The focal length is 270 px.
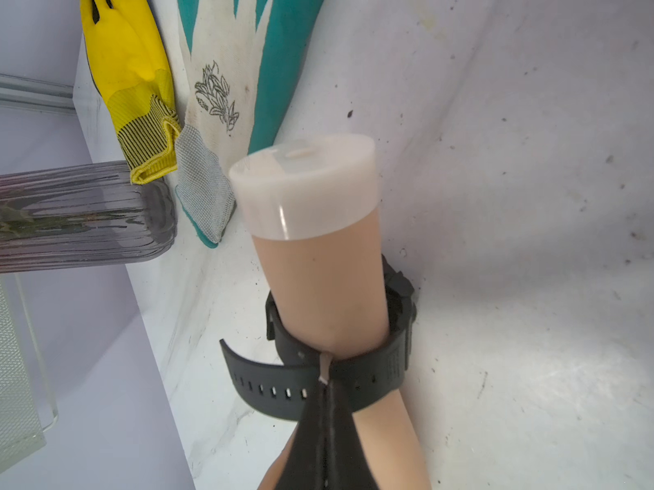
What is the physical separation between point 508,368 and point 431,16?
14.5 cm

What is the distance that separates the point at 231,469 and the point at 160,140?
354 millimetres

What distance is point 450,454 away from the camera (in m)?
0.146

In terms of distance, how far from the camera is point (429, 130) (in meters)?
0.122

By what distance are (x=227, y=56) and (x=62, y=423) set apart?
0.521m

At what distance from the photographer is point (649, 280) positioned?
8.9 centimetres

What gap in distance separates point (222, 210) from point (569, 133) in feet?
0.697

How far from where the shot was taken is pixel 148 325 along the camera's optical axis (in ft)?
1.440

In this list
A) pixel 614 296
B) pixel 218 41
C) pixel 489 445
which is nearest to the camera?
pixel 614 296

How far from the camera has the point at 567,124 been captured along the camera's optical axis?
0.309ft

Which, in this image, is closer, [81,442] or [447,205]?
[447,205]

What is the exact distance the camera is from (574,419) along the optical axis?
4.29 inches

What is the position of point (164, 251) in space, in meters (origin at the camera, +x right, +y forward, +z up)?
(-0.186, 0.318, -0.007)

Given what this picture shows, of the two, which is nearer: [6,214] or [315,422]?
[315,422]

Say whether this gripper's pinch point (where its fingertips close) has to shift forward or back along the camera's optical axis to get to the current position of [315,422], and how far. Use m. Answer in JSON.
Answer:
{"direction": "back", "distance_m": 0.021}

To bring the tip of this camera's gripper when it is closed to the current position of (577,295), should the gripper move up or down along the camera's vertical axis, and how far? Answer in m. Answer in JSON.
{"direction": "up", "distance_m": 0.032}

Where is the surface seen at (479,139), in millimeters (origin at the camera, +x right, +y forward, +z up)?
(62, 111, 40)

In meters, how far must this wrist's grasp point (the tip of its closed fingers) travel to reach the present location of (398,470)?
0.065

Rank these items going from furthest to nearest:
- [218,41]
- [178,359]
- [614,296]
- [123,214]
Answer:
[178,359], [123,214], [218,41], [614,296]

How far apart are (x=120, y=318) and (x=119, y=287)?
0.048 m

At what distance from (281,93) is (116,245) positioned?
241mm

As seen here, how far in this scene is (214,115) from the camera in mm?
199

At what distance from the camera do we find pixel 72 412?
0.406 m

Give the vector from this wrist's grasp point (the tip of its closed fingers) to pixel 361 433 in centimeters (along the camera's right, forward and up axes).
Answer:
(1.4, 2.0, -2.4)

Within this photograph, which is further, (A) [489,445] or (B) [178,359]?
(B) [178,359]

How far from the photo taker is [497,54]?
10.2cm

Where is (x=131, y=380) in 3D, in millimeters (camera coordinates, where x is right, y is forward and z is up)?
(-323, 459, -210)
